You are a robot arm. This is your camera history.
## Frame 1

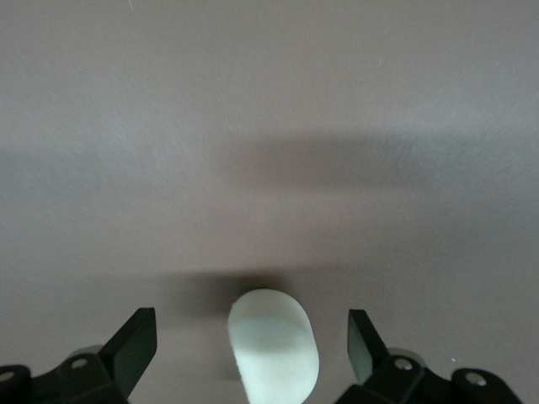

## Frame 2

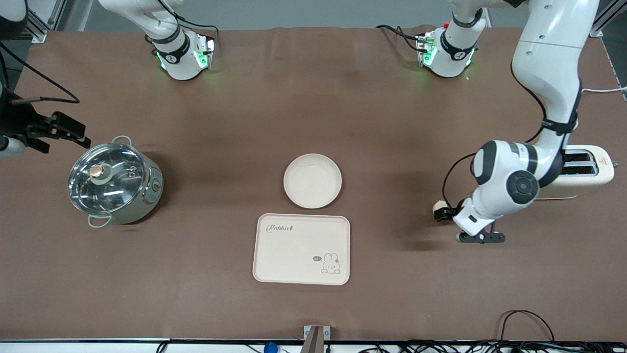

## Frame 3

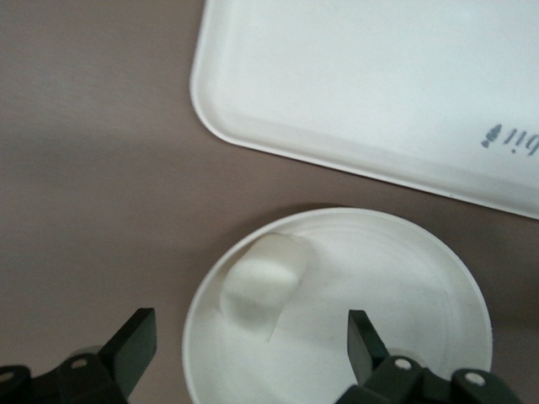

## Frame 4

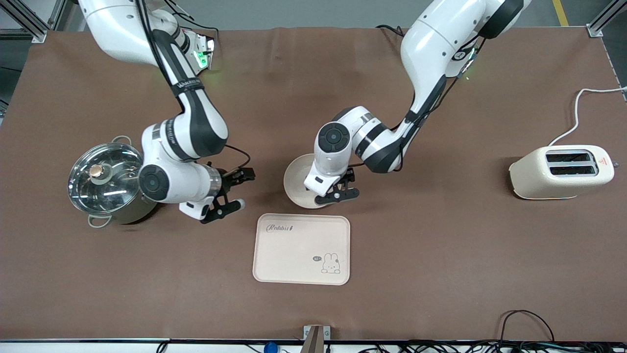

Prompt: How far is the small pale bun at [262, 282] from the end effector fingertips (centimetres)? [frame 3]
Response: 4.0

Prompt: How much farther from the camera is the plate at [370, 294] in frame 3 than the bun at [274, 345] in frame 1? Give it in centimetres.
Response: 5.7

